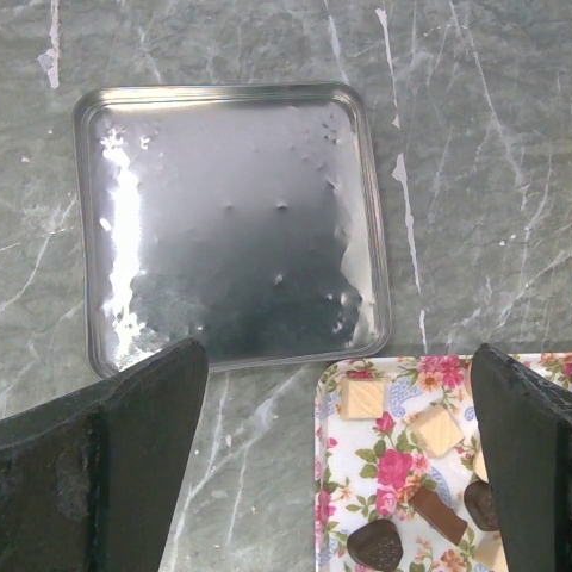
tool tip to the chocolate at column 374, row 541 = 0.224 meters.
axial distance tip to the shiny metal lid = 0.158 meters.
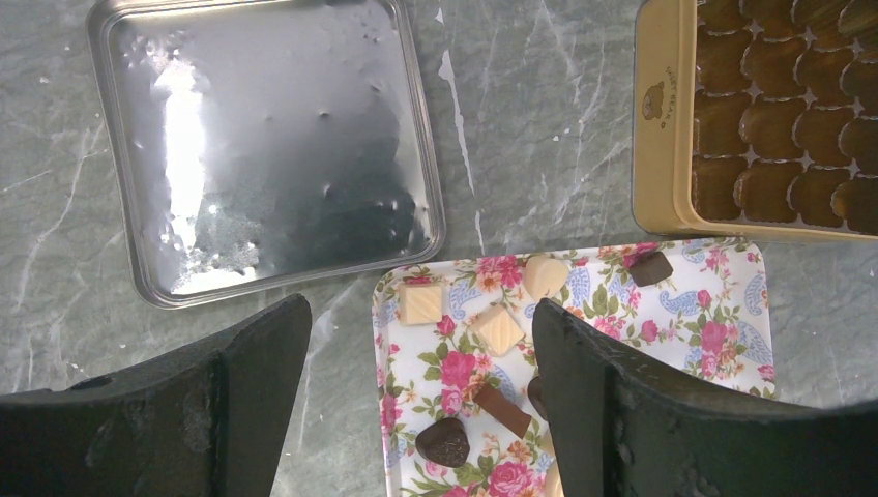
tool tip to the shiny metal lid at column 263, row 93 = 0.204 meters.
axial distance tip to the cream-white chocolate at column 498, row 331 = 0.064 meters.
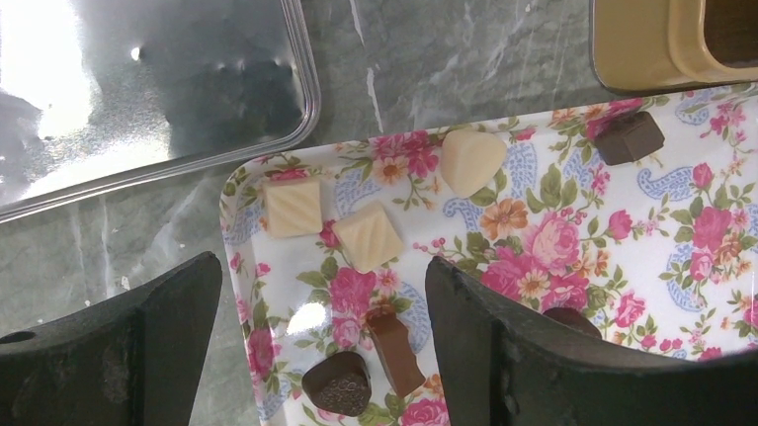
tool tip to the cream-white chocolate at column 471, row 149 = 0.086 meters.
